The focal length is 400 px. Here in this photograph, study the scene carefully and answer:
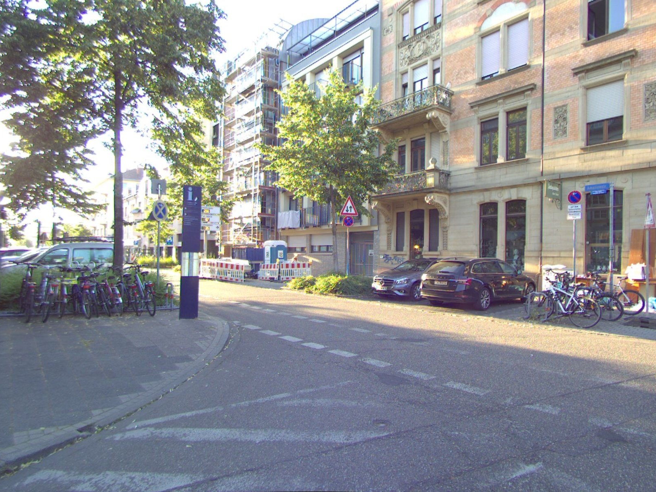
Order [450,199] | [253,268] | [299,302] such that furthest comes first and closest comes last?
1. [253,268]
2. [450,199]
3. [299,302]

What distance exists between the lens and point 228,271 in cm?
2184

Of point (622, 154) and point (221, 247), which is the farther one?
point (221, 247)

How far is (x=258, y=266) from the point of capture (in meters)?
24.7

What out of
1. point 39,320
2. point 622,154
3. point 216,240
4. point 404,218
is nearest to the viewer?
point 39,320

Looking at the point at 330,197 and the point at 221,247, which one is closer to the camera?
the point at 330,197

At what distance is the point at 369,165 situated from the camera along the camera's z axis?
54.2ft

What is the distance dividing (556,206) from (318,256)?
15044 millimetres

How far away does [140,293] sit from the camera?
9.27m

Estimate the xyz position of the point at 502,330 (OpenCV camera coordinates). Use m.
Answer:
(3.52, 1.64, 8.29)

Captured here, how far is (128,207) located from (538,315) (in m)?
69.9

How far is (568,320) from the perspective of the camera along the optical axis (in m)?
9.79

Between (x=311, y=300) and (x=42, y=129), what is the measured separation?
8.81 meters

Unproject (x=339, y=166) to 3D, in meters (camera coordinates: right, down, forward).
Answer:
(0.48, -3.35, 17.67)

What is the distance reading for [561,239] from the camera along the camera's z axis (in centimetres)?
1580

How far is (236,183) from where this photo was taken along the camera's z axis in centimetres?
3465

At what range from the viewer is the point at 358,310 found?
412 inches

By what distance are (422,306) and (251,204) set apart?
21613 mm

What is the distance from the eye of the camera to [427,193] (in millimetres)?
19156

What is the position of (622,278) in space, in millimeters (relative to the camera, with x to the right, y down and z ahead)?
(9897, 1038, 13975)

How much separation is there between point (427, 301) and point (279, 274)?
36.9ft

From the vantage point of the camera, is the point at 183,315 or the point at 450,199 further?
the point at 450,199

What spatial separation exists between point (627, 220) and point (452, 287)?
751cm
